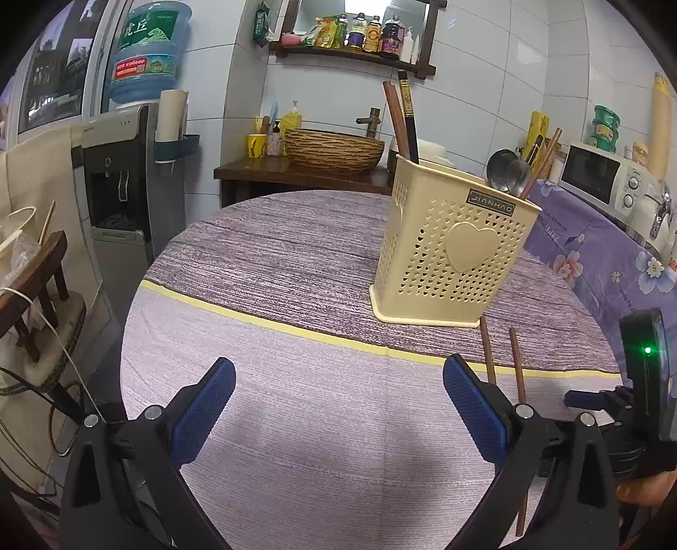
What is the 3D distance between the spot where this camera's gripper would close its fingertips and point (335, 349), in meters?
0.091

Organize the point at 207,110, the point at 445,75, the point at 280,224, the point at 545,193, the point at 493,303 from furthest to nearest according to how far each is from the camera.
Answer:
the point at 445,75, the point at 545,193, the point at 207,110, the point at 280,224, the point at 493,303

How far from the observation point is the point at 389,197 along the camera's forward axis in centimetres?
66.5

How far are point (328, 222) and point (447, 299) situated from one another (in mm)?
269

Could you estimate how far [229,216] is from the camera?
40.3 centimetres

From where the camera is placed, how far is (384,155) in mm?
1095

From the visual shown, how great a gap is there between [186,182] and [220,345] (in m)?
0.920

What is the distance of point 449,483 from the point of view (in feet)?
0.414

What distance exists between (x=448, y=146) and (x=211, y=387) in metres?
1.383

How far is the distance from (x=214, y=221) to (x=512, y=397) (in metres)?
0.463

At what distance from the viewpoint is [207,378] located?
0.087m

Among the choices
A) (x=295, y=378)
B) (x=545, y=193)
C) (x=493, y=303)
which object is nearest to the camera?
(x=295, y=378)

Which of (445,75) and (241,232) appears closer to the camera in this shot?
(241,232)

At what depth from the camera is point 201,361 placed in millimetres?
181

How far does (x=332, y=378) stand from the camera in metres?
0.194

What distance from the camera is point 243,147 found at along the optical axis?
963 millimetres

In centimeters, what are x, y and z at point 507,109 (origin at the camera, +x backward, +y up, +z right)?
(-92.3, 92.9, 89.7)

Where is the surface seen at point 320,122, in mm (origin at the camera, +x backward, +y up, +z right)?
(-1055, 765, -89)

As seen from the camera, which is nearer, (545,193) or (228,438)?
(228,438)

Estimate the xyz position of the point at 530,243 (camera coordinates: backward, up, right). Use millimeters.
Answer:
(-858, 167, 798)

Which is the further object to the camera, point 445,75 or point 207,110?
point 445,75

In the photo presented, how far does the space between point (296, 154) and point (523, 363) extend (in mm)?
870

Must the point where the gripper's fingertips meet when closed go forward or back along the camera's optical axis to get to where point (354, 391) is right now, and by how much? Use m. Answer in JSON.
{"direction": "forward", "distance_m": 0.056}

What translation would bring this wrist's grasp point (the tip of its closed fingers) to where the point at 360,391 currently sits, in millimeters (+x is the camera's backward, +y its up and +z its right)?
(-57, -47, 16)

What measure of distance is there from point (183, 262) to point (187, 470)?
0.806ft

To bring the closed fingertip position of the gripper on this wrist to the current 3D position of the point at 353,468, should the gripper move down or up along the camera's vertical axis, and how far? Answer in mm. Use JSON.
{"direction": "down", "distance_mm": 83}

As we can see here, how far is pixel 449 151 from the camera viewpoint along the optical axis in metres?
1.108
